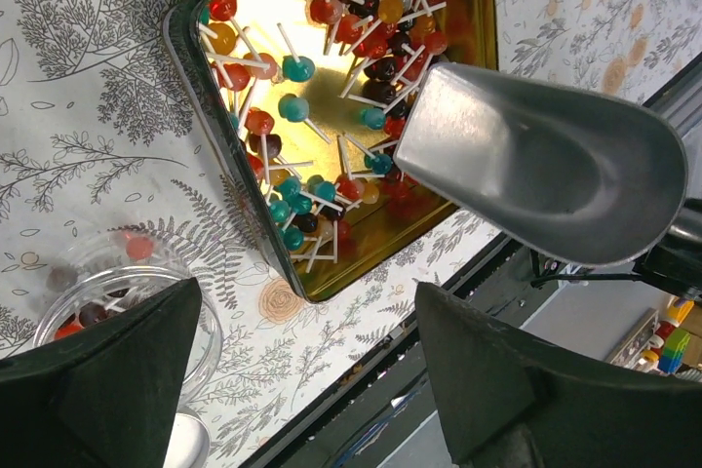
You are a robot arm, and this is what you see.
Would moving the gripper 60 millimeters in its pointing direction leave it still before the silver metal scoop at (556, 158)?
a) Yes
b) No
a
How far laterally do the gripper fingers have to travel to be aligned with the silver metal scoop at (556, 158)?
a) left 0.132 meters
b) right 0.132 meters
b
